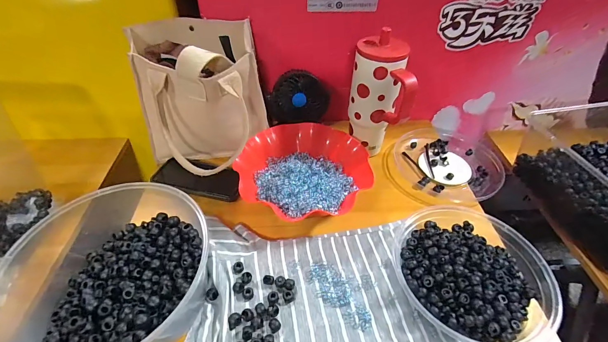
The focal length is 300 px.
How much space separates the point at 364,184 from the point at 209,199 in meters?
0.268

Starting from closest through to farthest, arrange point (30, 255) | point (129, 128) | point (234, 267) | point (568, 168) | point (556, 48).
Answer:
point (234, 267)
point (30, 255)
point (568, 168)
point (556, 48)
point (129, 128)

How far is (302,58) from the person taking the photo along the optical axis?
0.643 m

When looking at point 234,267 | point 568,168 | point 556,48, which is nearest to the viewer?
point 234,267

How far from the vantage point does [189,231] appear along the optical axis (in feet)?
1.365

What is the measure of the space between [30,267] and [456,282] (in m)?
0.625

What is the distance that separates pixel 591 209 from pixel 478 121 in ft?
1.010

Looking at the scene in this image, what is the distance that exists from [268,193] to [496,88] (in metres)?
0.571

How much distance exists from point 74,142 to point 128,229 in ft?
1.678

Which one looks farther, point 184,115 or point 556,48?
point 556,48

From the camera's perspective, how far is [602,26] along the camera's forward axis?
596 mm

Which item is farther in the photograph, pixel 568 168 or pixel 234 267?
pixel 568 168

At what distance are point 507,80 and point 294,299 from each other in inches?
25.65

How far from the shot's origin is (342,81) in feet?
2.146

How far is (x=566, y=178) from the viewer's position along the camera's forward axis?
541 millimetres

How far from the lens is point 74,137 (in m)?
0.791

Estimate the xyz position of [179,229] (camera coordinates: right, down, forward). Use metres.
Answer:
(-0.173, 0.082, 0.425)

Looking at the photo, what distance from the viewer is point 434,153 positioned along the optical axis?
2.061ft

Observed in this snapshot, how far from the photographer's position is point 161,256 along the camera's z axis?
412 mm

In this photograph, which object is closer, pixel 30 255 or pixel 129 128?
pixel 30 255

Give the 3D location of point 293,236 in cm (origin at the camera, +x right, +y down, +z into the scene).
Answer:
(-1.6, 10.2, 47.5)

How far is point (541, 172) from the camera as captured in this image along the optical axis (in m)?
0.565

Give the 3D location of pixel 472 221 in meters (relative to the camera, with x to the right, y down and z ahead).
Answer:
(0.267, 0.080, 0.482)
